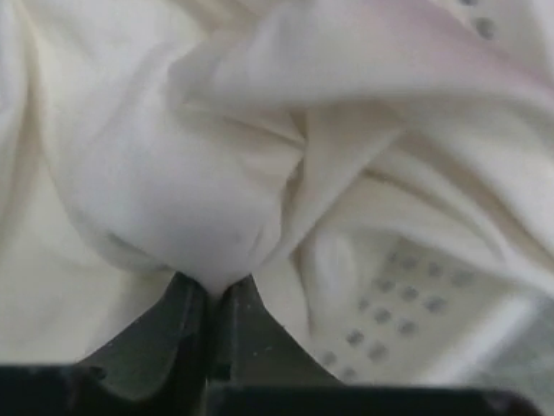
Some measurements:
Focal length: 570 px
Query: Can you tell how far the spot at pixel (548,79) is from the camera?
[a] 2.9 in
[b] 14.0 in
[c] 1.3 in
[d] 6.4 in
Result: [d]
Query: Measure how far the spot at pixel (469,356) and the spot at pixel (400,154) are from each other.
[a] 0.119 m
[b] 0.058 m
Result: [b]
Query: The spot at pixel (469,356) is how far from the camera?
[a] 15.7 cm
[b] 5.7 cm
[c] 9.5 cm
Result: [a]
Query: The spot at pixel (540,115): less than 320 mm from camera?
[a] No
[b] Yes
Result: [b]
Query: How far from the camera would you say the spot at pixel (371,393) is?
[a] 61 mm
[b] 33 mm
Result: [b]
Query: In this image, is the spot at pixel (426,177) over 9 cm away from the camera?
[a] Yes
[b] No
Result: [a]
